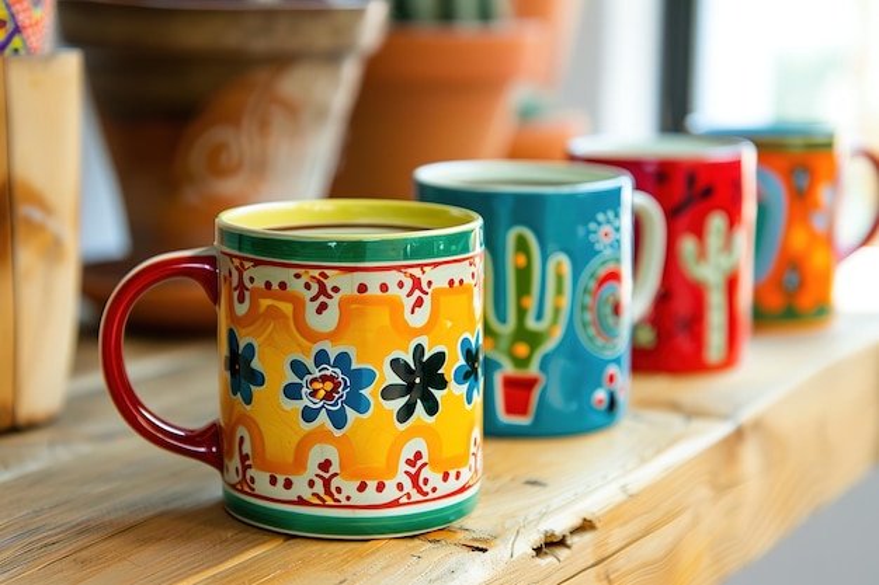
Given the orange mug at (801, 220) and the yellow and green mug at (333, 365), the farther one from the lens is the orange mug.
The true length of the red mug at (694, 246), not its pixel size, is 0.104 metres.
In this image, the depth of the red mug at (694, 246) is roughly 0.887 metres.
